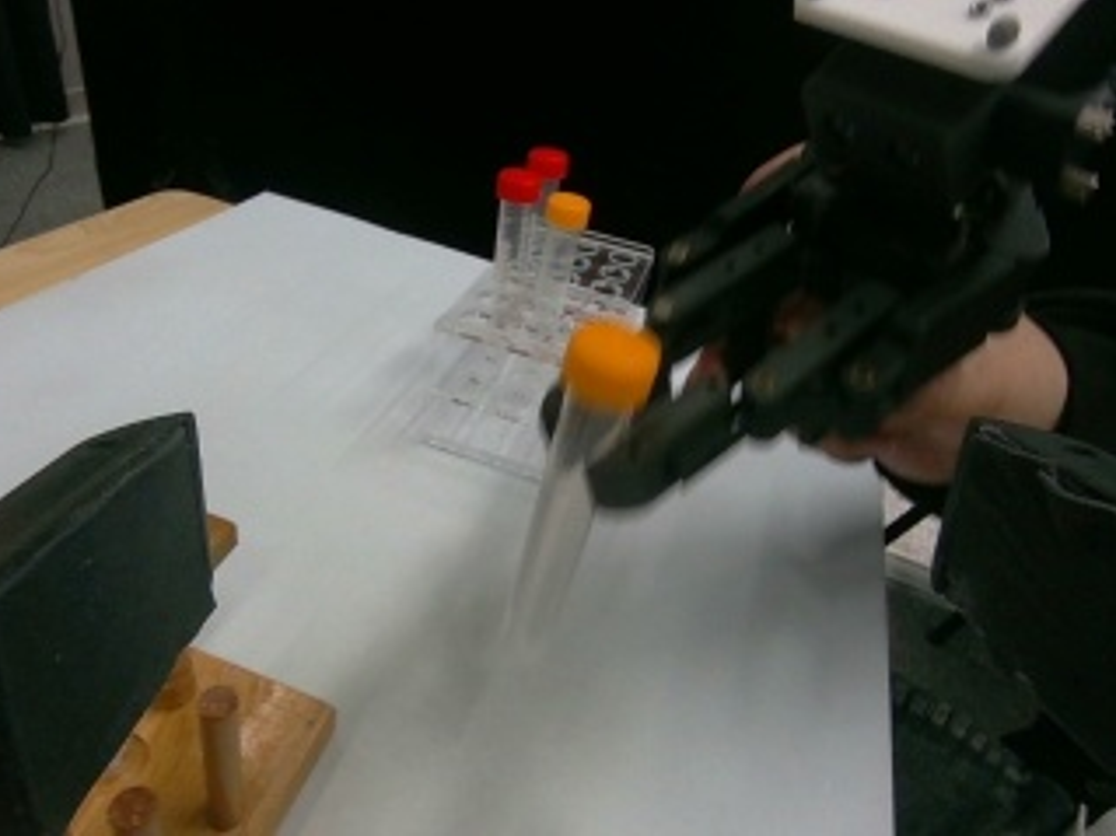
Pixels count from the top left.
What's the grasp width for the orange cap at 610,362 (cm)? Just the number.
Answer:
2.0
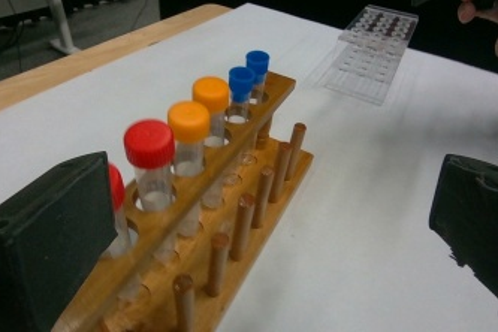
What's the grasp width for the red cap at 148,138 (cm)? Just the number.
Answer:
2.0
